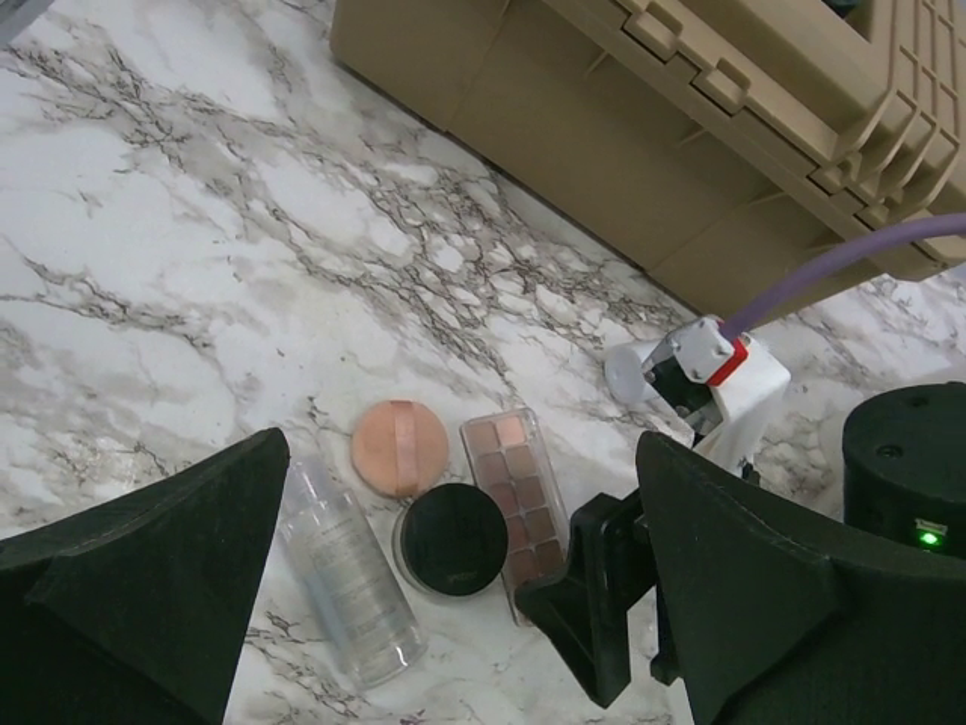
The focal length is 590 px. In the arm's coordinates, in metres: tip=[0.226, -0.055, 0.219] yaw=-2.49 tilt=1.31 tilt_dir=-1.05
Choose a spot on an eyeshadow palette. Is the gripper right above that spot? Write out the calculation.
Eyeshadow palette: at (504, 444)
Spot straight below the gripper: (331, 533)
Error right in the picture ≈ 0.114 m
Error up in the picture ≈ 0.067 m
Picture right, in the arm's axes = (cos(yaw), sin(yaw)) = (cos(-2.49), sin(-2.49)) = (-0.795, -0.606)
Picture up, in the arm's axes = (-sin(yaw), cos(yaw)) = (0.606, -0.795)
Move = error right × picture right + error up × picture up = 0.114 × (-0.795, -0.606) + 0.067 × (0.606, -0.795) = (-0.050, -0.122) m
Goal = tip + move = (0.226, -0.055) + (-0.050, -0.122) = (0.176, -0.177) m
Length of the move = √((-0.050)² + (-0.122)²) = 0.132 m
Lined up (within 0.02 m)? 0.132 ≥ 0.02, so no
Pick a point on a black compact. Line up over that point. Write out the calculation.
Black compact: at (450, 535)
Spot straight below the gripper: (331, 533)
Error right in the picture ≈ 0.068 m
Error up in the picture ≈ 0.003 m
Picture right, in the arm's axes = (cos(yaw), sin(yaw)) = (cos(-2.49), sin(-2.49)) = (-0.795, -0.606)
Picture up, in the arm's axes = (-sin(yaw), cos(yaw)) = (0.606, -0.795)
Move = error right × picture right + error up × picture up = 0.068 × (-0.795, -0.606) + 0.003 × (0.606, -0.795) = (-0.052, -0.044) m
Goal = tip + move = (0.226, -0.055) + (-0.052, -0.044) = (0.174, -0.099) m
Length of the move = √((-0.052)² + (-0.044)²) = 0.068 m
Already lined up (within 0.02 m)? 0.068 ≥ 0.02, so no
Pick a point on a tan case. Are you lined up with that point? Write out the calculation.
Tan case: at (726, 139)
Spot straight below the gripper: (331, 533)
Error right in the picture ≈ 0.187 m
Error up in the picture ≈ 0.220 m
Picture right, in the arm's axes = (cos(yaw), sin(yaw)) = (cos(-2.49), sin(-2.49)) = (-0.795, -0.606)
Picture up, in the arm's axes = (-sin(yaw), cos(yaw)) = (0.606, -0.795)
Move = error right × picture right + error up × picture up = 0.187 × (-0.795, -0.606) + 0.220 × (0.606, -0.795) = (-0.015, -0.288) m
Goal = tip + move = (0.226, -0.055) + (-0.015, -0.288) = (0.211, -0.343) m
Length of the move = √((-0.015)² + (-0.288)²) = 0.288 m
Lined up (within 0.02 m)? 0.288 ≥ 0.02, so no
